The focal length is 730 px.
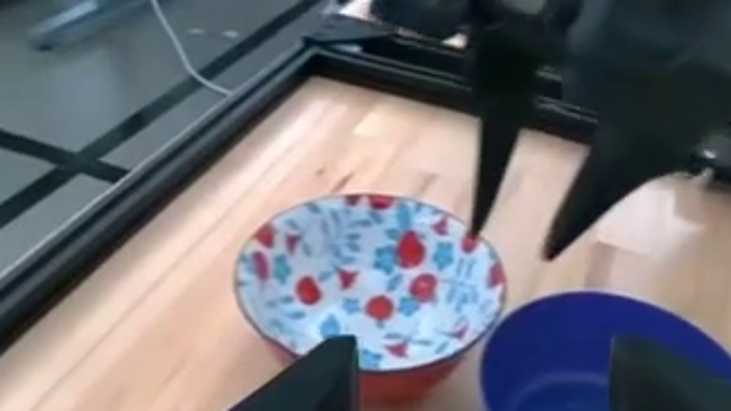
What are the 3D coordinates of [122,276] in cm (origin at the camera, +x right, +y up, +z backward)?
(-12.8, -3.8, -39.9)

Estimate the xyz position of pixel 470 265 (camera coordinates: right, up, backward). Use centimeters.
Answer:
(5.2, -2.9, -35.2)

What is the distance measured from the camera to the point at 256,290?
333 mm

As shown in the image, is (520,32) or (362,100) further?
(362,100)

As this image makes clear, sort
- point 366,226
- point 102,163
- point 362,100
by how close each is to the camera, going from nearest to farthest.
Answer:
point 366,226 < point 362,100 < point 102,163

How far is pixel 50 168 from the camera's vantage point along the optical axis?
6.506 feet

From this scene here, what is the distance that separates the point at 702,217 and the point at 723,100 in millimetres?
285

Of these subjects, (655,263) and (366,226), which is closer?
(366,226)

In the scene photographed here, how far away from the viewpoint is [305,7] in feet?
9.77

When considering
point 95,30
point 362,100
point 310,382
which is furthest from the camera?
point 95,30

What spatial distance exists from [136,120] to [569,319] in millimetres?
2036

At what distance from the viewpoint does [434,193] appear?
1.574 feet

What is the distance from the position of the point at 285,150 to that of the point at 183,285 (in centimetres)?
14.5

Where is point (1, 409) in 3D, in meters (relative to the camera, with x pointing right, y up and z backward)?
(-0.158, -0.089, -0.325)

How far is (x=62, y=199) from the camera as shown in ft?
6.15

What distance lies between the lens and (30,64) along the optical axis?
244.1 centimetres

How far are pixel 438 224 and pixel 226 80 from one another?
2.16 meters

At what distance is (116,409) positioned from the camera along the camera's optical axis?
1.076 ft

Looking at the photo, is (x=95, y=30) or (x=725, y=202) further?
(x=95, y=30)

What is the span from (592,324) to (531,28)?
5.77 inches

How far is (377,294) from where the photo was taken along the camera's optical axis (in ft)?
1.23

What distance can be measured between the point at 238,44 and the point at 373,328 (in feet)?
7.96

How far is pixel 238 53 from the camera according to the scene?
8.569ft
